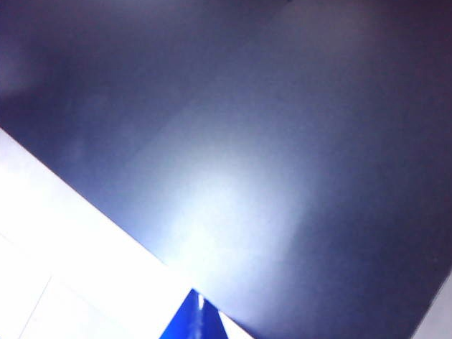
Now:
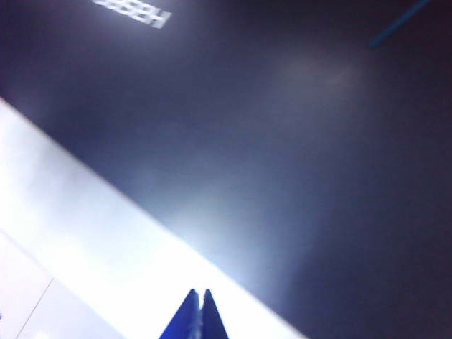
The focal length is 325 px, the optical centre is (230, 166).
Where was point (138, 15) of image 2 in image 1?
out of view
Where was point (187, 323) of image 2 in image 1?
on the gripper
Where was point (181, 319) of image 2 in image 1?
on the gripper
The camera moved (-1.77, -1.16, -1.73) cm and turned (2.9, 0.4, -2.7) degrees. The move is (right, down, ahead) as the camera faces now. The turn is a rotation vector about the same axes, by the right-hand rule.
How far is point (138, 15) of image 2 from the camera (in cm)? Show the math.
Match in image 1: out of view, so can't triangulate
Estimated depth ~ 18.0 cm
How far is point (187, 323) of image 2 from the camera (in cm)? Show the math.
Match in image 1: it moves with the camera, so can't triangulate
Estimated depth ~ 8.1 cm
